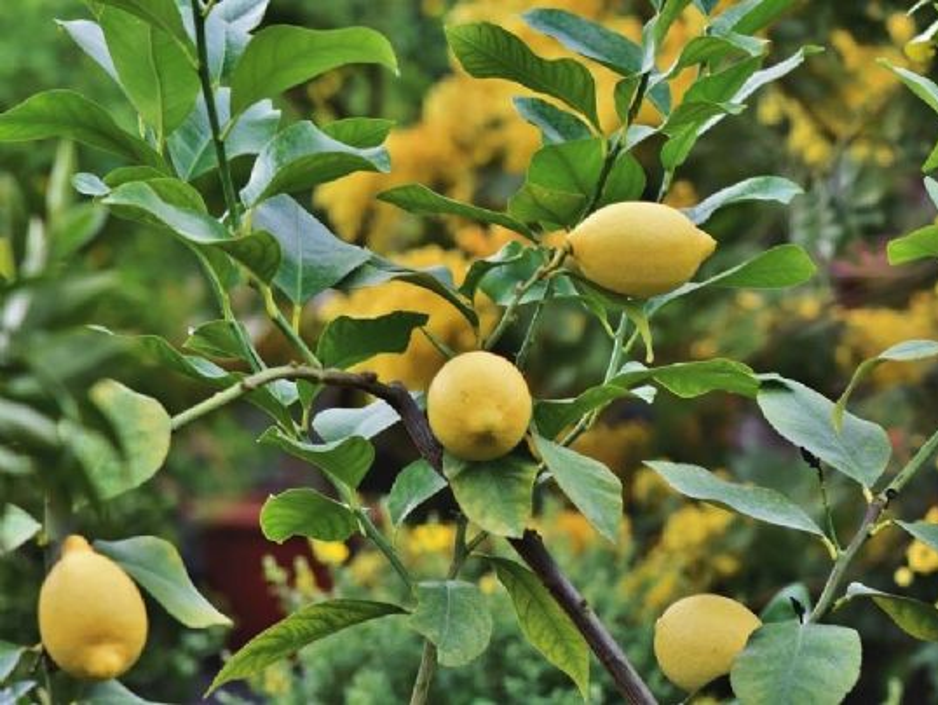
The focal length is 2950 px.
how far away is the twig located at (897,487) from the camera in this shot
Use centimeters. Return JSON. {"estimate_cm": 164.8}
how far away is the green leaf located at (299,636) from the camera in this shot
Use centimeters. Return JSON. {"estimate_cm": 159.7}
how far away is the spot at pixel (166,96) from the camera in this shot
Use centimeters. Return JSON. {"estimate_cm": 160.2}
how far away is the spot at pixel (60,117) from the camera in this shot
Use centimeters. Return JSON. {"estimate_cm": 157.7}
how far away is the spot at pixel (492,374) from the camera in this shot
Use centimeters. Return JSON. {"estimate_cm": 147.9}
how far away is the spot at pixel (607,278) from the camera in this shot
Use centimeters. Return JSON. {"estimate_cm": 151.9}
